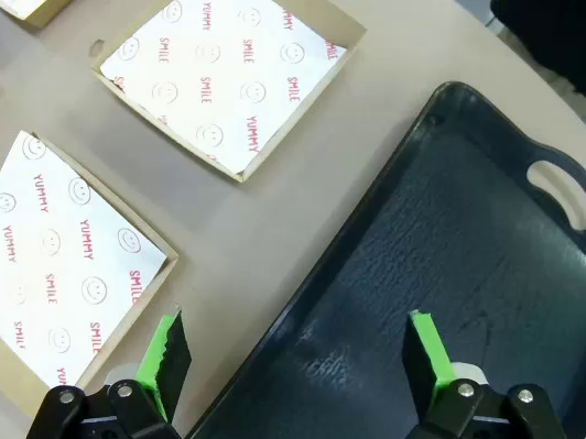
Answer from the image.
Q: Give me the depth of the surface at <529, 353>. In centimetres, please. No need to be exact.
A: 27
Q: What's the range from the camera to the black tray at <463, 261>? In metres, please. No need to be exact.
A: 0.27
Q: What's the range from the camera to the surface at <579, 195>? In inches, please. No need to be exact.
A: 11
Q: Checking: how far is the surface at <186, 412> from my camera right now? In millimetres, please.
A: 231
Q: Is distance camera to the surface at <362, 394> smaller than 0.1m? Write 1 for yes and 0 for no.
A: 0
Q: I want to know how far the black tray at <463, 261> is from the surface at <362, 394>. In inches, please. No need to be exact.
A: 5
